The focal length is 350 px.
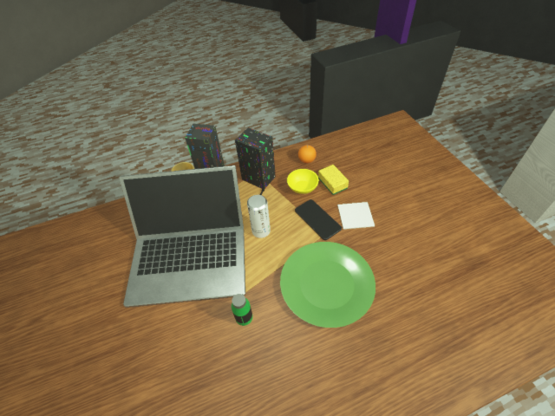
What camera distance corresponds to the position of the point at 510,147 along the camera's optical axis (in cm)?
206.5

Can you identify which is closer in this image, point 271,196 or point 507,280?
point 507,280

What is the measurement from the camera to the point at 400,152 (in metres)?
1.192

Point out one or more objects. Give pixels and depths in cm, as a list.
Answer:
- laptop [185,236]: 99.8 cm
- can [258,216]: 91.3 cm
- box [256,158]: 101.7 cm
- phone [318,219]: 101.7 cm

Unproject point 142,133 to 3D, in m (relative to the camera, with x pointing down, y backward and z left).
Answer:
(-0.491, -2.317, 0.894)

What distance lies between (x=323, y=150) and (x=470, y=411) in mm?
830

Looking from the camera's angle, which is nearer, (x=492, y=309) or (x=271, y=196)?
(x=492, y=309)

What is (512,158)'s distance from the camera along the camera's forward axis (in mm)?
2010

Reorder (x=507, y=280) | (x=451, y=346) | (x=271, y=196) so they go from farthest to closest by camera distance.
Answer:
(x=271, y=196)
(x=507, y=280)
(x=451, y=346)

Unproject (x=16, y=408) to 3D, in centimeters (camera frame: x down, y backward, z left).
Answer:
(43.0, -74.9, 55.8)

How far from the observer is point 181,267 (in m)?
0.932

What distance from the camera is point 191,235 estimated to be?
3.277 feet

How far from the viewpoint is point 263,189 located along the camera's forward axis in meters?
1.101

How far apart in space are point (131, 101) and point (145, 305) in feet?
6.908

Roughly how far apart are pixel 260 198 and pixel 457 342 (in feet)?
1.874

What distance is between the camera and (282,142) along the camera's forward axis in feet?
7.196

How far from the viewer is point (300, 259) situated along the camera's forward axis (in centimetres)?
93.1

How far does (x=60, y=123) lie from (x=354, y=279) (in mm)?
2427
